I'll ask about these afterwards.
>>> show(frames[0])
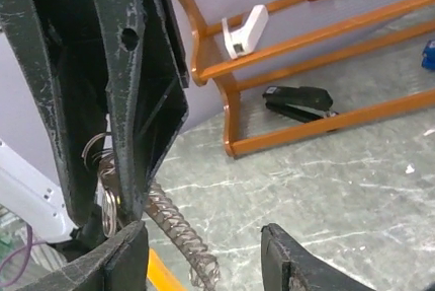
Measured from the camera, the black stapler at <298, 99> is 0.668 m away.
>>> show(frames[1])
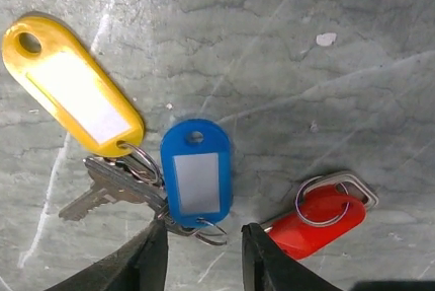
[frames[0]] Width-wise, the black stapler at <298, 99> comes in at 0.058 m.
